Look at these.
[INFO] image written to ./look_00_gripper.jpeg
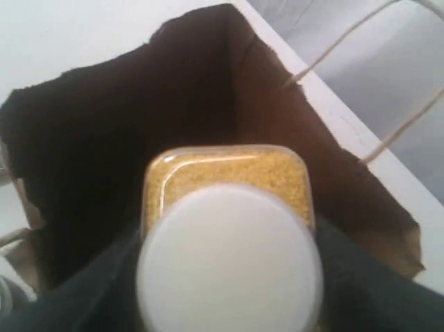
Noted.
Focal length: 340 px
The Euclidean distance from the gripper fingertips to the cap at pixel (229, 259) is five centimetres.
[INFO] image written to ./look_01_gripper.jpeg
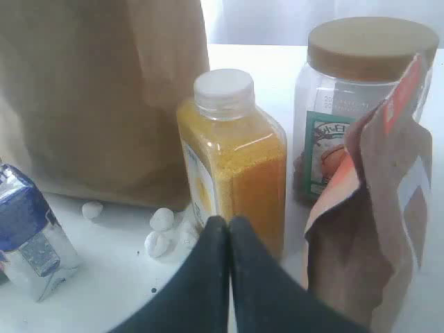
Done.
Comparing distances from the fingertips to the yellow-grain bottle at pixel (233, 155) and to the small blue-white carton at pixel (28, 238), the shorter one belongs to the yellow-grain bottle.
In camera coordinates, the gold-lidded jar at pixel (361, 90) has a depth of twenty-five centimetres.
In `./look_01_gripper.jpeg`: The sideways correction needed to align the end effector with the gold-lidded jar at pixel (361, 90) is ten centimetres right.
